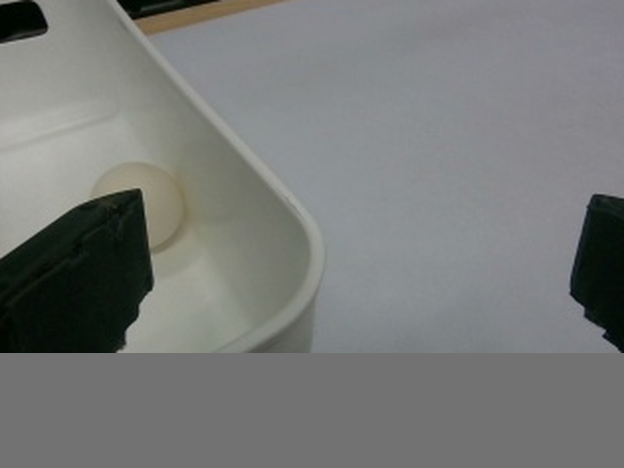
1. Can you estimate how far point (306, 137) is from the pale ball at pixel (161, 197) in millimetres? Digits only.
108
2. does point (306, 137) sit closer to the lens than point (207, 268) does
no
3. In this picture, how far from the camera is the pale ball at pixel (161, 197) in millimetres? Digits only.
199
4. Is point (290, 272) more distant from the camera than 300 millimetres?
no
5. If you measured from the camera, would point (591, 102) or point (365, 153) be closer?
point (365, 153)
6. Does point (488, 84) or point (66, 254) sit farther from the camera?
point (488, 84)
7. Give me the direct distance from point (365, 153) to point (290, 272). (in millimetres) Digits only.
161
